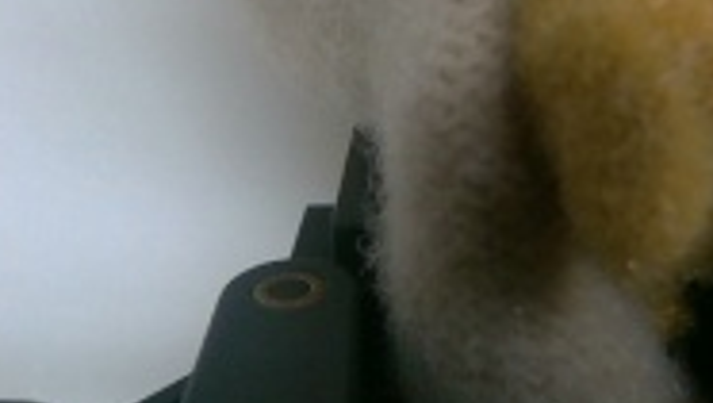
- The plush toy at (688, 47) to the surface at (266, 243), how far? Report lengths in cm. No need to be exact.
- 8 centimeters
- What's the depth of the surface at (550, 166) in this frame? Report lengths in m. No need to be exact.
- 0.07 meters
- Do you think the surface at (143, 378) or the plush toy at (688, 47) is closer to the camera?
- the plush toy at (688, 47)
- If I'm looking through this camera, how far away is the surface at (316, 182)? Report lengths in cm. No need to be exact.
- 12 centimeters
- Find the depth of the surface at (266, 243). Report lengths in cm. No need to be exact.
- 13 centimeters
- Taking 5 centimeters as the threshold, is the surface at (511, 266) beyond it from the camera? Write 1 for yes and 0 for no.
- 1
